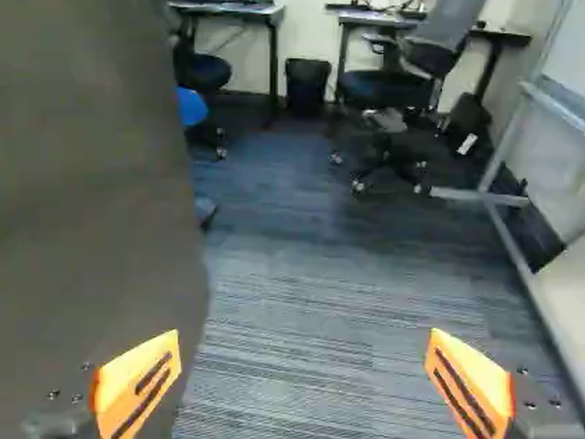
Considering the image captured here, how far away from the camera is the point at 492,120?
257.1cm

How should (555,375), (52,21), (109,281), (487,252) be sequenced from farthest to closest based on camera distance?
1. (487,252)
2. (555,375)
3. (109,281)
4. (52,21)

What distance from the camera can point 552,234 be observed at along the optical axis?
160.0 centimetres

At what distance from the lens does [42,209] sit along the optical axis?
1.319ft

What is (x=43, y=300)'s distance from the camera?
402mm

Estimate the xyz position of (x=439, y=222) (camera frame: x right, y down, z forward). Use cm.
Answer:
(78.8, 2.1, 178.1)

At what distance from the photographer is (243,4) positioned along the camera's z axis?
2.539 metres

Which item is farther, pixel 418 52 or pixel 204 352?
pixel 418 52

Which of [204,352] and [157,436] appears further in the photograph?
[204,352]

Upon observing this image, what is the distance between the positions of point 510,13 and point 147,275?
310.6cm

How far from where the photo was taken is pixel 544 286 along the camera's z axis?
4.393ft

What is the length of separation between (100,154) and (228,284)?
2.976ft

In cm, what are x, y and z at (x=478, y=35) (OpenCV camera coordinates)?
(121.5, -119.1, 230.8)

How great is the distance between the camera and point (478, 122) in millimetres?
2461

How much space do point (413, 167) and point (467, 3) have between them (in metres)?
0.890

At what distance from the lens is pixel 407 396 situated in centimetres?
98.7

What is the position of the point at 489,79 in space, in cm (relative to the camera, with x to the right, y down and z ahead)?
(153.2, -107.4, 270.8)

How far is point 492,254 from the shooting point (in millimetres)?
1581

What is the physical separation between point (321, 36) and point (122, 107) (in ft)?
8.551

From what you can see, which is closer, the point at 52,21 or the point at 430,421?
the point at 52,21

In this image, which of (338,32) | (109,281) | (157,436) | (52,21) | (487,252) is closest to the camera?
(52,21)

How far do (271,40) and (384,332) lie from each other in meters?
2.418

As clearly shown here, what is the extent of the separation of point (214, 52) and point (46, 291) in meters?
3.048
